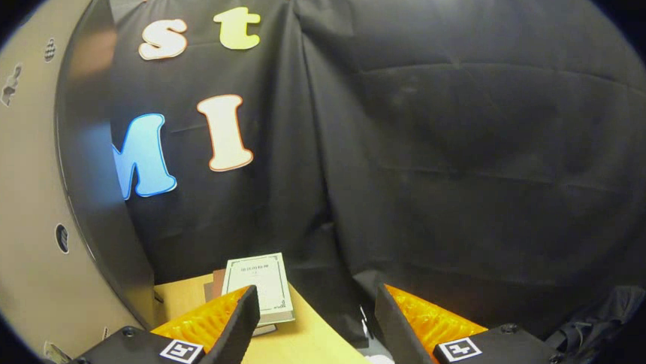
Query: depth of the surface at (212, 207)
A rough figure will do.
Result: The surface at (212, 207) sits about 32 inches away.
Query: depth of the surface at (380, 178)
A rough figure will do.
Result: The surface at (380, 178) sits about 32 inches away.
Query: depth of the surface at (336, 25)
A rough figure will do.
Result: The surface at (336, 25) sits about 31 inches away.
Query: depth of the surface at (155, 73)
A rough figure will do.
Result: The surface at (155, 73) sits about 25 inches away.
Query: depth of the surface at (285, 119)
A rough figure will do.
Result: The surface at (285, 119) sits about 36 inches away.
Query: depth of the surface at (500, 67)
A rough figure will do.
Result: The surface at (500, 67) sits about 17 inches away.
